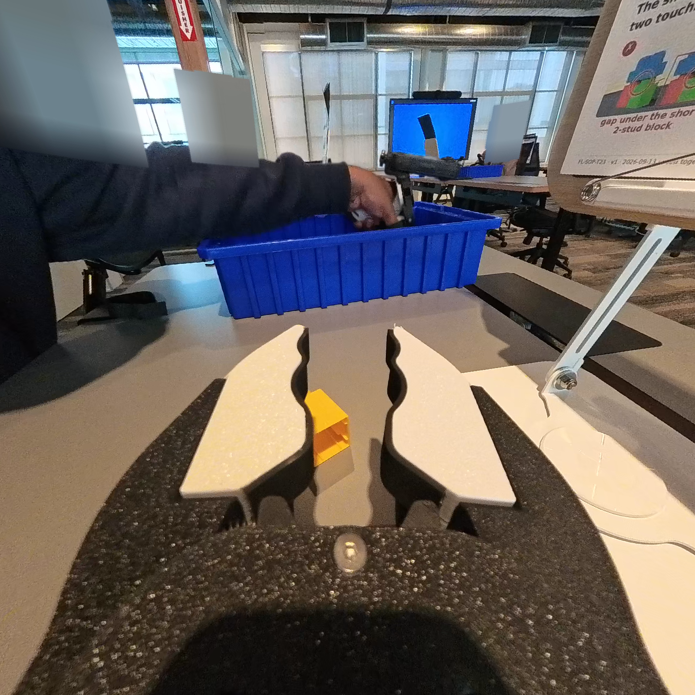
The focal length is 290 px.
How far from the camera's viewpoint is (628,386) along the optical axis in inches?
10.21

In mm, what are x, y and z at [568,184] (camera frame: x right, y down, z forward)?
(169, -124, 222)

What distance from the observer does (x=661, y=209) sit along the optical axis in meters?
0.15

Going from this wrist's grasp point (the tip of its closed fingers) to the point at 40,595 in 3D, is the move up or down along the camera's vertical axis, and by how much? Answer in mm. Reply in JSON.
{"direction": "down", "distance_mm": 134}

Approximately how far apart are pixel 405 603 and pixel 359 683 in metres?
0.01

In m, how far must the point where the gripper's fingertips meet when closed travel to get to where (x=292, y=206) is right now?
0.33

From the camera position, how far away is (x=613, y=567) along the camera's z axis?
0.05 meters

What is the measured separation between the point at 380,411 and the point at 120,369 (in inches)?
11.24

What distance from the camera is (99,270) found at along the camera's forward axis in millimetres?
503

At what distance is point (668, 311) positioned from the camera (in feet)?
6.49

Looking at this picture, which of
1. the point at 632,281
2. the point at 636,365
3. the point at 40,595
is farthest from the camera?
the point at 636,365

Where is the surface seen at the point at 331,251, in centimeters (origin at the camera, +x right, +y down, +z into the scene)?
(-2.1, -12.7, 38.6)

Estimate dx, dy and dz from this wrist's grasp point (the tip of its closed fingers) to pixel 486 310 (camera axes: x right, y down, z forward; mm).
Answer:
(189, -42, 253)

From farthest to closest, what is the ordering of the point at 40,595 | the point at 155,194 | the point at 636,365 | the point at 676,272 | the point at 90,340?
the point at 676,272
the point at 90,340
the point at 155,194
the point at 636,365
the point at 40,595

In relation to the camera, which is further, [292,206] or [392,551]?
[292,206]

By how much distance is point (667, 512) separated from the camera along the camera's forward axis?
160mm

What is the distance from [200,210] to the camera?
0.35 metres

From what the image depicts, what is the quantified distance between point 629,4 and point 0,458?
20.50 inches

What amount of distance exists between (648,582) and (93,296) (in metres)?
0.70

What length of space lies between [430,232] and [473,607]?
0.41 metres

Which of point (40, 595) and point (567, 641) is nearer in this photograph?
point (567, 641)

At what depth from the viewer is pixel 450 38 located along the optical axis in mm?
4978

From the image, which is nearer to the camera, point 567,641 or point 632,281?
point 567,641

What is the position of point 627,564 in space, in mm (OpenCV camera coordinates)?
(139, 108, 145)

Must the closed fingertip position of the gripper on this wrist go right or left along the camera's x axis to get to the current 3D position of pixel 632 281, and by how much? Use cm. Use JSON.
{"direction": "right", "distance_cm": 19.6}

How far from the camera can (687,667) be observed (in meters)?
0.12

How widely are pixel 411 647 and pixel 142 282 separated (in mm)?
694
